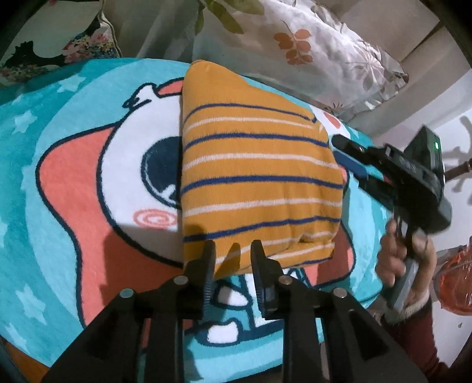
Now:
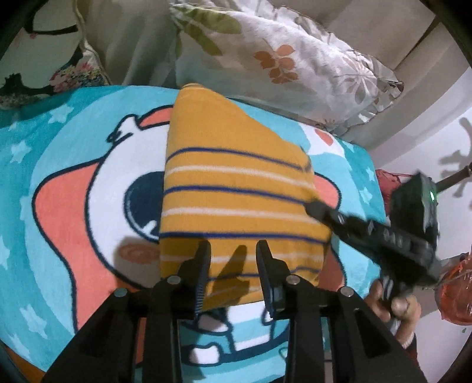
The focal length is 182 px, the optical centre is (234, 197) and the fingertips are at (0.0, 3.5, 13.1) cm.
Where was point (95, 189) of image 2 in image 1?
[109, 153]
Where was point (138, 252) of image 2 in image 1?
[155, 217]
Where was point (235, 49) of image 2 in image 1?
[256, 29]
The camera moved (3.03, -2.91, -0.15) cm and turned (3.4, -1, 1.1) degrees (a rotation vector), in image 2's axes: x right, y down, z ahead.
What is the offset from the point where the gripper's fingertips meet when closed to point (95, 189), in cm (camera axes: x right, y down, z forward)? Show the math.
In image 1: (109, 153)
Lens distortion: too large to triangulate
Depth by eye ≈ 17.9 cm
Right of the camera ≈ -17.3 cm
Down from the camera ≈ -1.0 cm
Offset = (right, down, depth) - fingertips = (-17.3, -1.0, 17.9) - (0.0, 3.5, 13.1) = (-17.3, -4.5, 4.8) cm
Between the fingers? no
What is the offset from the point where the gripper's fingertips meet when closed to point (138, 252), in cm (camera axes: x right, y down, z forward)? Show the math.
In image 1: (155, 217)
Lens distortion: too large to triangulate
Depth by eye ≈ 18.0 cm
Right of the camera ≈ -10.9 cm
Down from the camera ≈ 6.3 cm
Offset = (right, down, depth) - fingertips = (-10.9, 6.3, 18.0) - (0.0, 3.5, 13.1) = (-10.9, 2.8, 4.9) cm
Between the fingers? no
